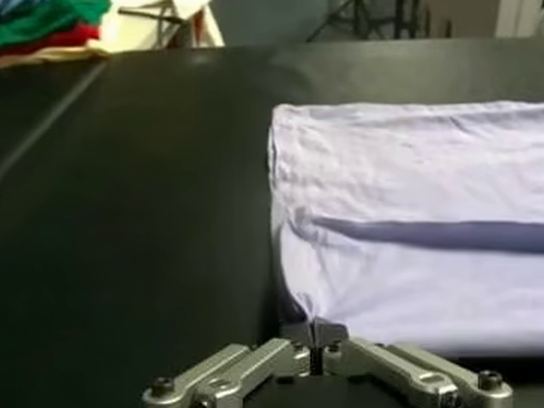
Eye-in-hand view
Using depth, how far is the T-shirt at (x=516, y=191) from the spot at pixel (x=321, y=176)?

The estimated distance from the spot at pixel (x=321, y=176) to the T-shirt at (x=516, y=191) is 137 mm.

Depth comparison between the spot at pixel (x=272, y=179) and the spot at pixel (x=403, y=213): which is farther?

Comparing the spot at pixel (x=403, y=213) and the spot at pixel (x=272, y=179), the more distant object is the spot at pixel (x=272, y=179).

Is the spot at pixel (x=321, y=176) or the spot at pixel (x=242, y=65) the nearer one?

Looking at the spot at pixel (x=321, y=176) and the spot at pixel (x=242, y=65), what sits nearer the lens is the spot at pixel (x=321, y=176).

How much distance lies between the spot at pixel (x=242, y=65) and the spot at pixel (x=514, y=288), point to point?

The segment joining the spot at pixel (x=242, y=65) and the spot at pixel (x=514, y=288) has a length of 423 mm.

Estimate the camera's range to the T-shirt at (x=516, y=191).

The distance between the camera and the T-shirt at (x=516, y=191) comes out to 335 mm.

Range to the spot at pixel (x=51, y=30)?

Along the camera's viewing axis, the spot at pixel (x=51, y=30) is 636 mm out.

